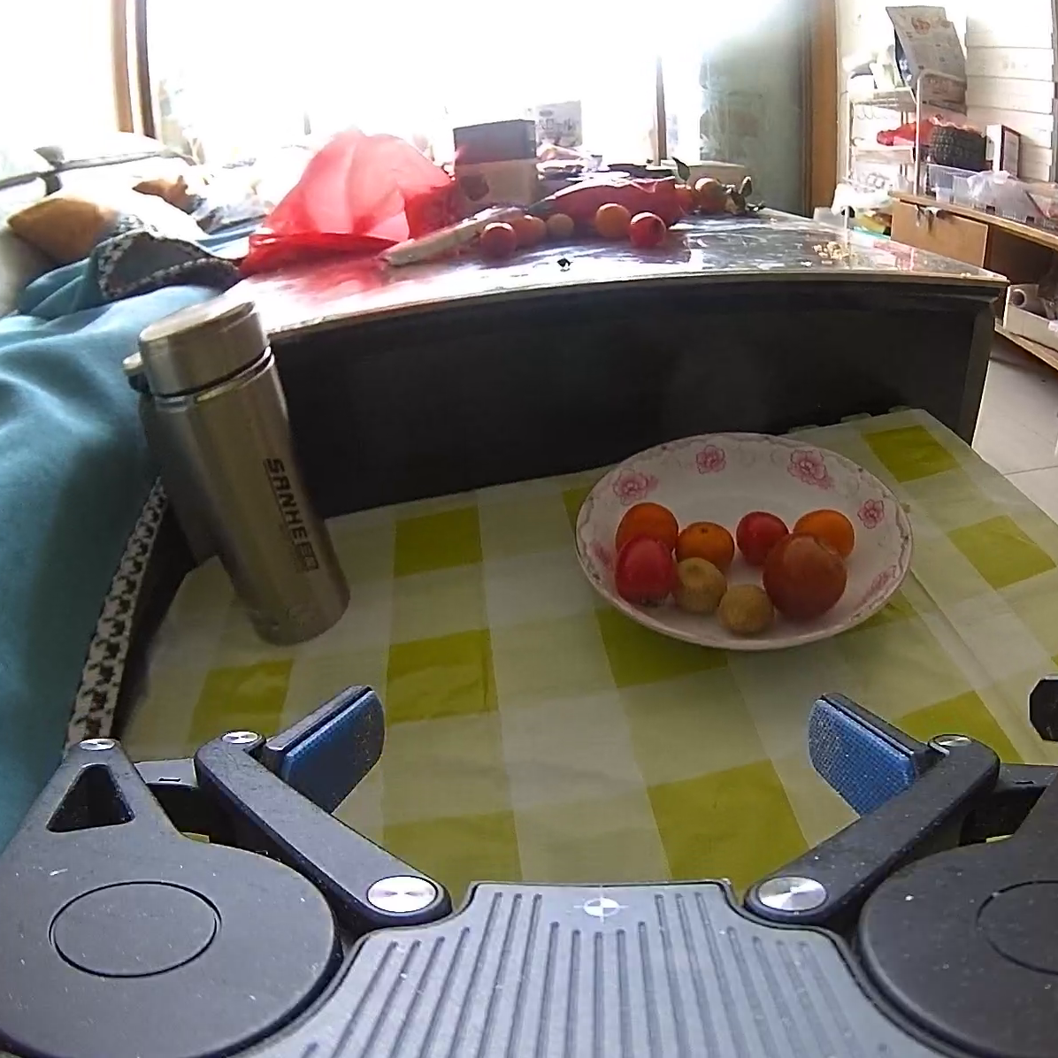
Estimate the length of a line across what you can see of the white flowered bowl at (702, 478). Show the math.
True size ≈ 17.9 cm
Opposite edges: (576, 541), (911, 541)
Size in the image = 911 - 576 = 335 px
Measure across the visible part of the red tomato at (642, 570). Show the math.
True size ≈ 2.9 cm
Opposite edges: (616, 570), (676, 570)
Size in the image = 676 - 616 = 60 px
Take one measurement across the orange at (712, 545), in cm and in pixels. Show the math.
True size ≈ 3.1 cm
Opposite edges: (679, 536), (734, 551)
Size in the image = √((734 - 679)² + (551 - 536)²) = 57 px
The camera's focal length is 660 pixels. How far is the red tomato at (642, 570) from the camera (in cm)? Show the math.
Distance = focal length · true size / size in the image = 660 · 2.9 / 60 = 31.9 cm
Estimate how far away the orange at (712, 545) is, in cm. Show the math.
Distance = focal length · true size / size in the image = 660 · 3.1 / 57 = 35.9 cm
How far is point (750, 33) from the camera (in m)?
2.168
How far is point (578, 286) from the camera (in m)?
0.368
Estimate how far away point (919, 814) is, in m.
0.073
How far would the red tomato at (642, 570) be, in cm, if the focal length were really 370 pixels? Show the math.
Distance = focal length · true size / size in the image = 370 · 2.9 / 60 = 17.9 cm
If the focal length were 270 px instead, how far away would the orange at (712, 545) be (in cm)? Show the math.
Distance = focal length · true size / size in the image = 270 · 3.1 / 57 = 14.7 cm
